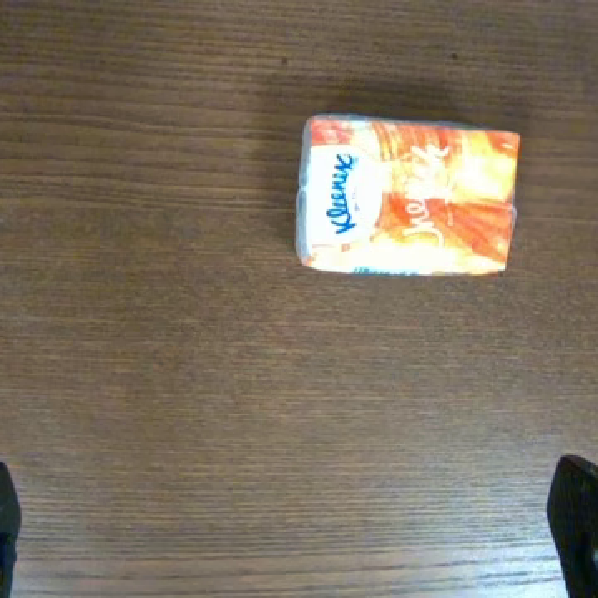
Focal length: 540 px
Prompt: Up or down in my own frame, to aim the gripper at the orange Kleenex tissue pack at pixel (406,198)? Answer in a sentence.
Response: Go up.

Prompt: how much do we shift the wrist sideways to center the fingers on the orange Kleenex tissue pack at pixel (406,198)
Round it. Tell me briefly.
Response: Looks like 4 cm to the right.

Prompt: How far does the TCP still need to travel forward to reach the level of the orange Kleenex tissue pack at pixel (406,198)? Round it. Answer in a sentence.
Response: It's 11 cm.

